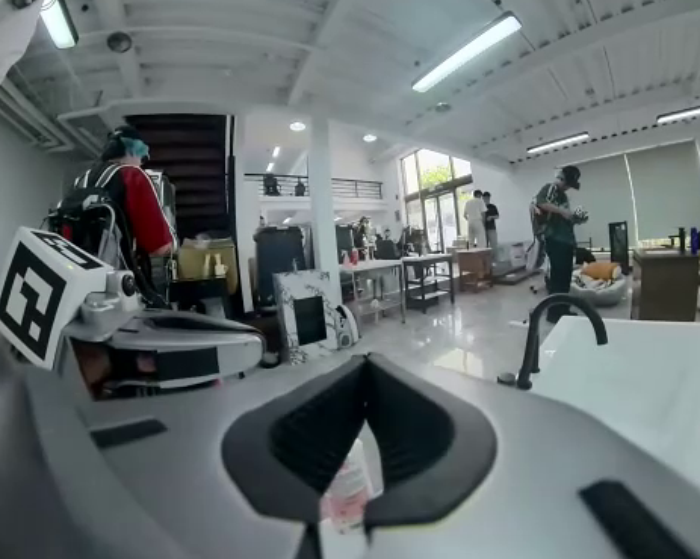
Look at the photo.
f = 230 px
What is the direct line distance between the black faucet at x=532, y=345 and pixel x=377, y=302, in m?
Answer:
2.58m.
